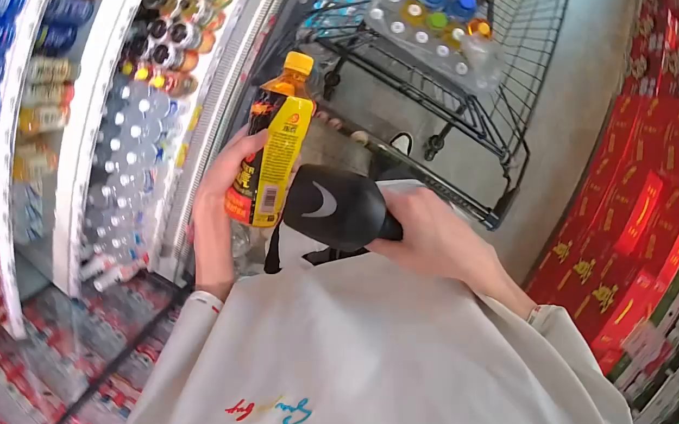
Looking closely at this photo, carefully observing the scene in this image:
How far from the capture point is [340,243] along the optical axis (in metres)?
0.304

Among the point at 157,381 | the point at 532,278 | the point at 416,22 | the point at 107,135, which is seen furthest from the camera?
the point at 532,278

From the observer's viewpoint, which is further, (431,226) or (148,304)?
(148,304)

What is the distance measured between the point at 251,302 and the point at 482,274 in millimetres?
256

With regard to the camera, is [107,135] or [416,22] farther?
[107,135]

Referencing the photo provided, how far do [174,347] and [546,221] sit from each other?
1620 millimetres

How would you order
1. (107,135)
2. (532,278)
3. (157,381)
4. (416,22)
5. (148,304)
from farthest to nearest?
(532,278) → (148,304) → (107,135) → (416,22) → (157,381)

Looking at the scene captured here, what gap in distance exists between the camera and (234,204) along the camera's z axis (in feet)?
1.181

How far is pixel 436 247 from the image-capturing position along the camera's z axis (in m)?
0.294

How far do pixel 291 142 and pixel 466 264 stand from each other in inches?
8.47

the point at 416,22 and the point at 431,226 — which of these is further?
the point at 416,22

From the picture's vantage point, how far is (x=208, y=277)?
39.6cm

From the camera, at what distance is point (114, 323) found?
45.45 inches

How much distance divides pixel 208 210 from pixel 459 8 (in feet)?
2.515

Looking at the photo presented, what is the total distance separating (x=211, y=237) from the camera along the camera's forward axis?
39.4 centimetres

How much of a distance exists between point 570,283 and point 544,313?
43.72 inches

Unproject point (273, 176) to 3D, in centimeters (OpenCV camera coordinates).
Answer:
(-7.1, -3.9, 35.5)

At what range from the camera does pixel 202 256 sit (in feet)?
1.287

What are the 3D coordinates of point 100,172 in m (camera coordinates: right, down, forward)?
(-0.818, -0.126, 0.925)

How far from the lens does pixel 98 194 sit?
3.113ft

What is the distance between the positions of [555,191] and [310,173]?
150.9 cm

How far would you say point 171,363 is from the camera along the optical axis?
274mm

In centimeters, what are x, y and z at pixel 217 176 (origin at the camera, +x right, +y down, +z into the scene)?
(-13.8, -4.0, 36.1)
